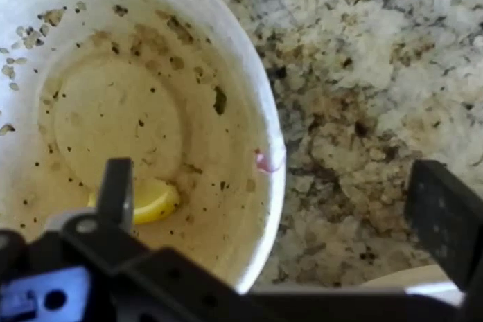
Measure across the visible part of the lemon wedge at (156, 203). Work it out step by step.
Actual size ≈ 2.3 cm
Endpoints: (156, 178), (157, 219)
Size in pixels = sqrt((157 - 156)^2 + (219 - 178)^2) = 41 px
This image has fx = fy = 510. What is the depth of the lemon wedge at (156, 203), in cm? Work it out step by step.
Depth = focal length * actual size / size in pixels = 510 * 2.3 / 41 = 28.6 cm
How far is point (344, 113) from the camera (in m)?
0.24
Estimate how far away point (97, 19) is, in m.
0.27
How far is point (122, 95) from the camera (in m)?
0.29
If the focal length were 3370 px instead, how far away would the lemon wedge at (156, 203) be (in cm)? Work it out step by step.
Depth = focal length * actual size / size in pixels = 3370 * 2.3 / 41 = 189.0 cm
